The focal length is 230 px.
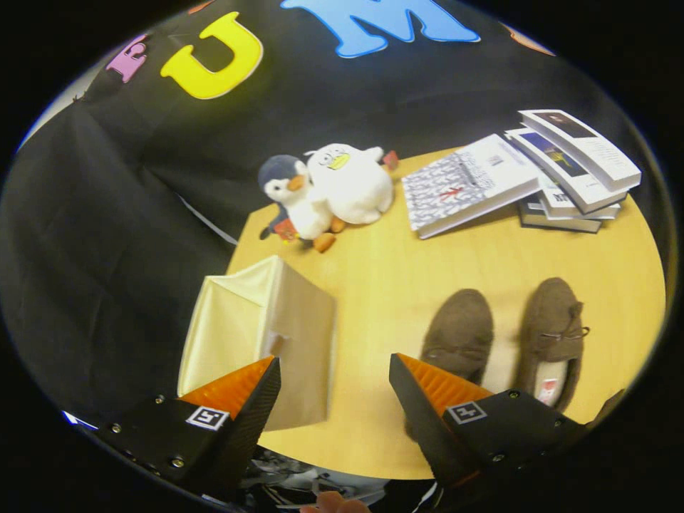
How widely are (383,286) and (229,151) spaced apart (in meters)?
0.665

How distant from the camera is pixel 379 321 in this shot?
14.19 inches

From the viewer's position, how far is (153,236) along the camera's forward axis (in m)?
0.750

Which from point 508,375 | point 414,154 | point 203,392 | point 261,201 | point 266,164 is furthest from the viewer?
point 261,201

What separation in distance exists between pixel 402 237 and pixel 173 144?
84.4 centimetres

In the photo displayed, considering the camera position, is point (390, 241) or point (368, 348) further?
point (390, 241)

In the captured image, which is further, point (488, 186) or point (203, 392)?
point (488, 186)

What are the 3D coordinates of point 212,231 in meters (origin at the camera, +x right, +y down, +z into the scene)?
(-0.624, -0.147, 1.007)

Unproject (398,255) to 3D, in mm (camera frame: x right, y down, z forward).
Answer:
(104, -3, 420)

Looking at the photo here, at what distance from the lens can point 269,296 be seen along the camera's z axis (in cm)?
25.8

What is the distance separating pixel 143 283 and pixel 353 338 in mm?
887

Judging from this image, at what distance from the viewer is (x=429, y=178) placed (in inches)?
16.76

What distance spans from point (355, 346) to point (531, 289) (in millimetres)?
300

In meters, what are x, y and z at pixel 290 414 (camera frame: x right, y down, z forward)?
(-0.065, 0.233, 0.231)

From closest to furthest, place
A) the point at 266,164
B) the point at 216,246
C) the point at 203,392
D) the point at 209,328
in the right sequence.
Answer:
the point at 203,392 → the point at 209,328 → the point at 266,164 → the point at 216,246

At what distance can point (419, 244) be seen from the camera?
41.2 centimetres

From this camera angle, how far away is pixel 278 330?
0.821 ft

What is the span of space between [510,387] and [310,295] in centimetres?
33.2

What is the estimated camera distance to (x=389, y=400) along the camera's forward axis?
27.0 centimetres

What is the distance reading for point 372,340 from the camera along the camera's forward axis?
0.345m

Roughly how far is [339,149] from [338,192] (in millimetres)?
114

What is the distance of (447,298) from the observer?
328 mm
